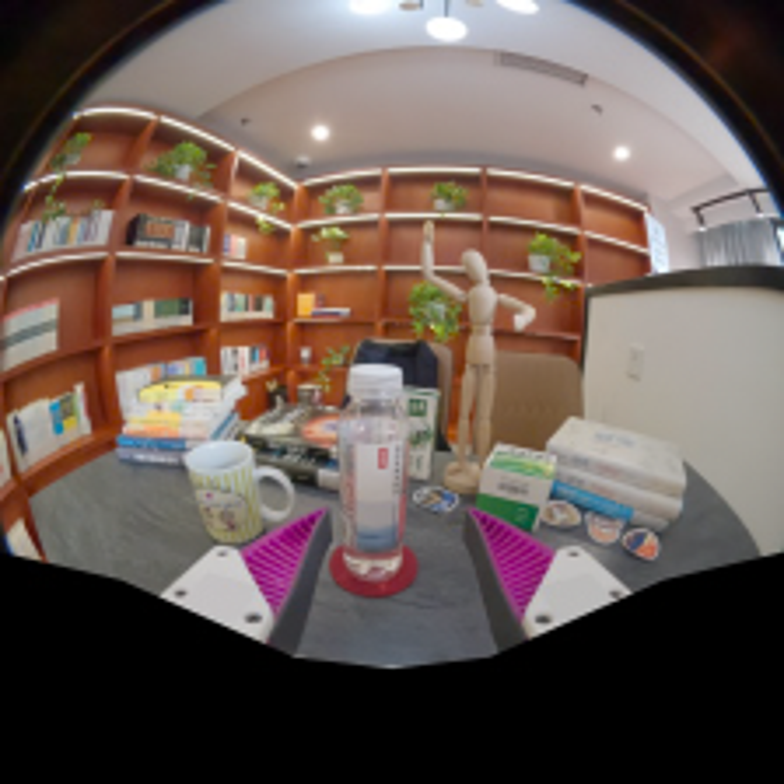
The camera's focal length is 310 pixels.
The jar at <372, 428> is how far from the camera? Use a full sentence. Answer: The depth of the jar at <372, 428> is 21.3 centimeters.
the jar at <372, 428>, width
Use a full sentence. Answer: The jar at <372, 428> has a width of 4.7 centimeters.
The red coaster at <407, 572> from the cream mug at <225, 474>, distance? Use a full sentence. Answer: The distance separating the red coaster at <407, 572> and the cream mug at <225, 474> is roughly 19.7 centimeters.
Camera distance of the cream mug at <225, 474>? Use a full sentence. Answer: From the lens, the cream mug at <225, 474> is about 25.1 centimeters away.
